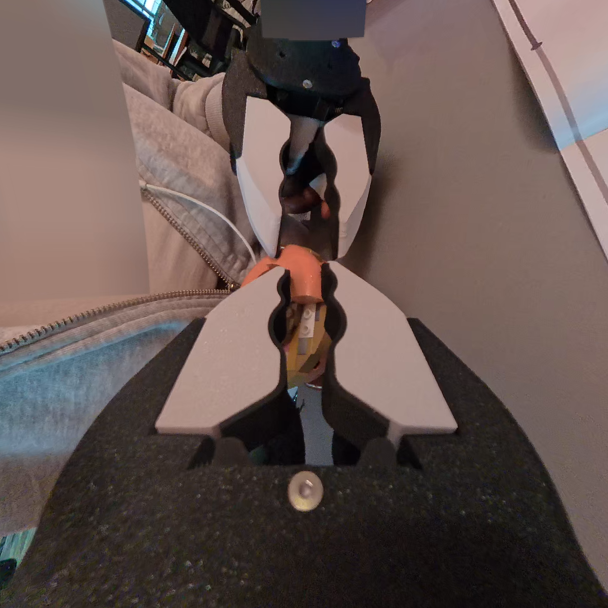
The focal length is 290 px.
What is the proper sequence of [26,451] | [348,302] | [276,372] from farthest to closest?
[26,451]
[348,302]
[276,372]

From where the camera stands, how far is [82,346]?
173mm

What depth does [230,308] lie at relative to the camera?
9.8 centimetres

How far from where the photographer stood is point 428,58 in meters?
0.214

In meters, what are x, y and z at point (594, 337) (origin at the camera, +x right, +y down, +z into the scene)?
(0.115, 0.013, 0.112)

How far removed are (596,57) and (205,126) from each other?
0.306m

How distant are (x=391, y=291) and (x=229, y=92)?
152 millimetres

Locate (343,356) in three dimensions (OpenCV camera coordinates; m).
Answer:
(0.011, 0.014, 0.080)

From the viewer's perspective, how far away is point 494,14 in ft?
0.591

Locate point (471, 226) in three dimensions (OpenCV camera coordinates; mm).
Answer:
(95, -44, 159)

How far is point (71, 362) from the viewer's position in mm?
180

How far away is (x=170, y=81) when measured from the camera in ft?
1.098

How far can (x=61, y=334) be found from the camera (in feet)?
0.551

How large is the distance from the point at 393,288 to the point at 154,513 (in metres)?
0.167

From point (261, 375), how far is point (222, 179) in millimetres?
227

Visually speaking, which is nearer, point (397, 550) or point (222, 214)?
point (397, 550)

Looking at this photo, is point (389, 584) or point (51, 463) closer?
point (389, 584)

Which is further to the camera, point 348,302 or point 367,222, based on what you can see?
point 367,222

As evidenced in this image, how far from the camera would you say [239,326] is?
9.1 cm

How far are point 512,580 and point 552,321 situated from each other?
0.385 feet

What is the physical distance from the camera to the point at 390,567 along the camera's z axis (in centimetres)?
4.3

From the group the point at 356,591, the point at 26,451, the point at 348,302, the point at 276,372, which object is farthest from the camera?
the point at 26,451

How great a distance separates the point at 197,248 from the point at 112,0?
74.53 inches
